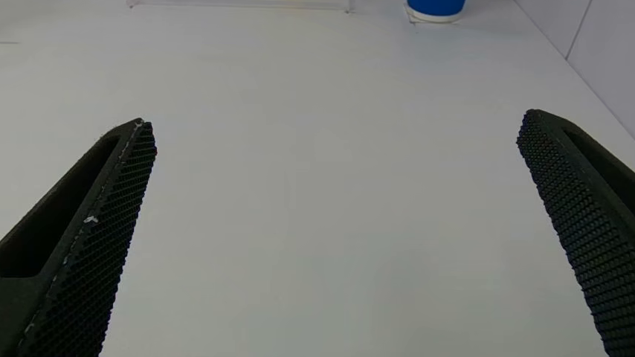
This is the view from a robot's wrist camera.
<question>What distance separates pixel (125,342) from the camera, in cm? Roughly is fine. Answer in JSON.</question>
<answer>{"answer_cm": 22}</answer>
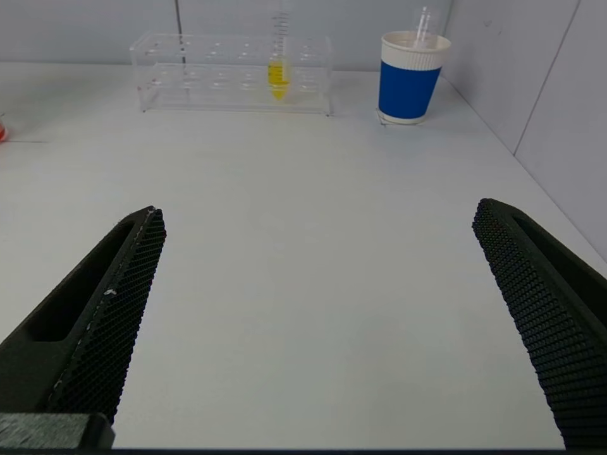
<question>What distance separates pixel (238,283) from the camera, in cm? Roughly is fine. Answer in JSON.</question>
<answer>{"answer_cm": 29}</answer>
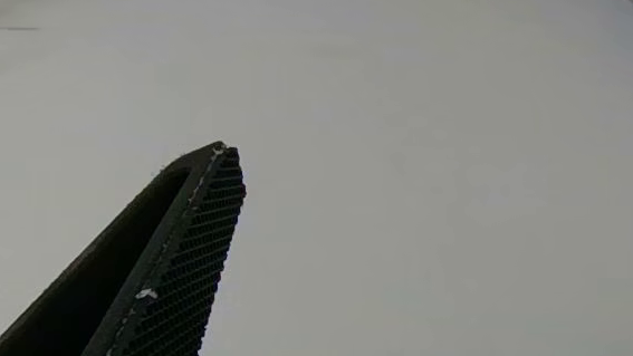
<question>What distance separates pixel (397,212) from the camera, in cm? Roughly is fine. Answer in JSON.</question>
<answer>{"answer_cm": 32}</answer>
